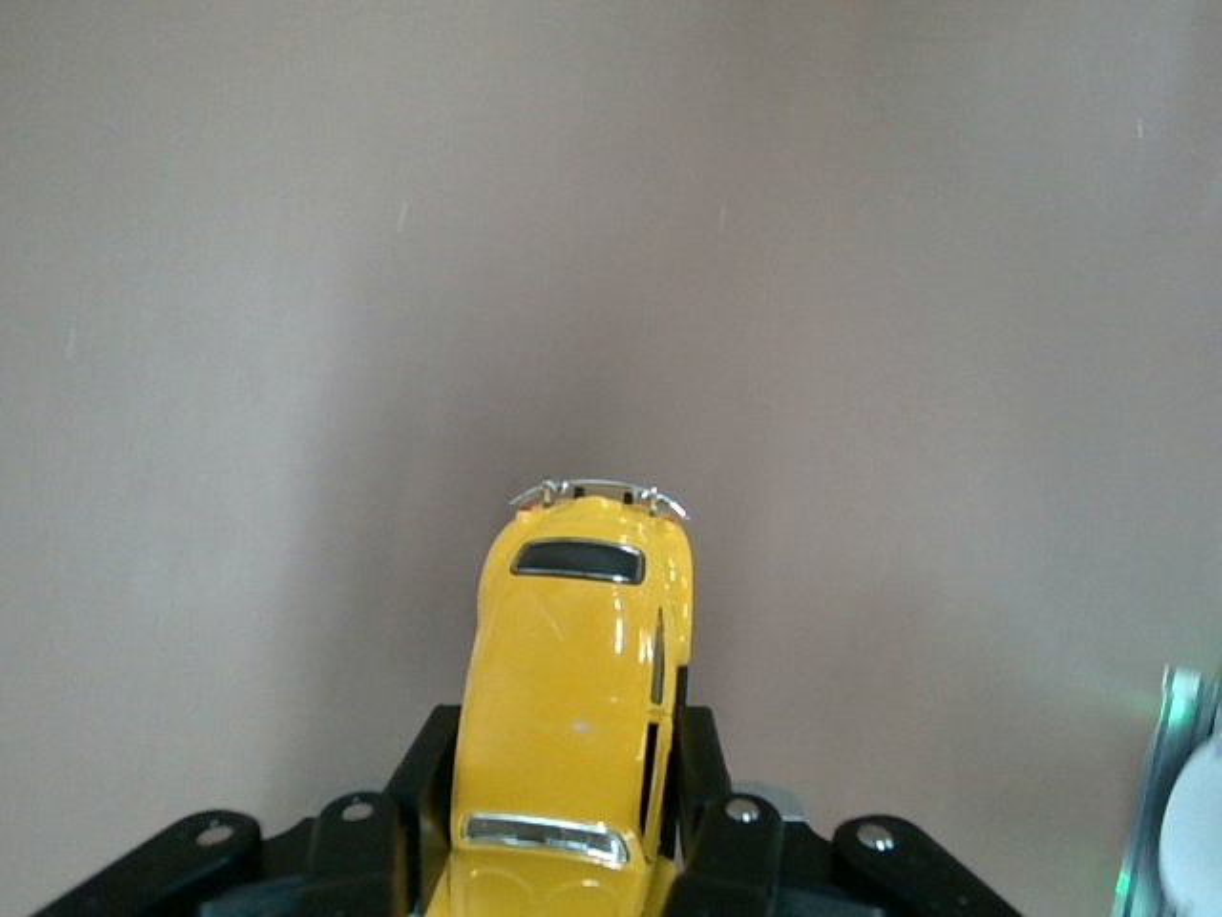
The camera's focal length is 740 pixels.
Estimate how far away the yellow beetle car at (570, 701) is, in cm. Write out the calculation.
Real size ≈ 3.9 cm
Endpoints: (465, 694), (673, 709)
Size in the image = √((673 - 465)² + (709 - 694)²) = 209 px
Distance = focal length · real size / size in the image = 740 · 3.9 / 209 = 13.8 cm
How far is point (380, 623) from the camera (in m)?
0.352
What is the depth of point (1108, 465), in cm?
51.4
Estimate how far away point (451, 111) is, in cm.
35.6
